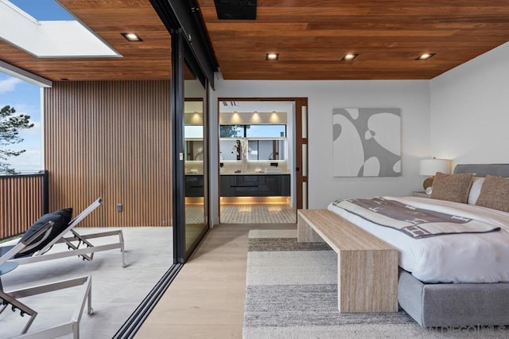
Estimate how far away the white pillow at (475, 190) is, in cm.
301.8
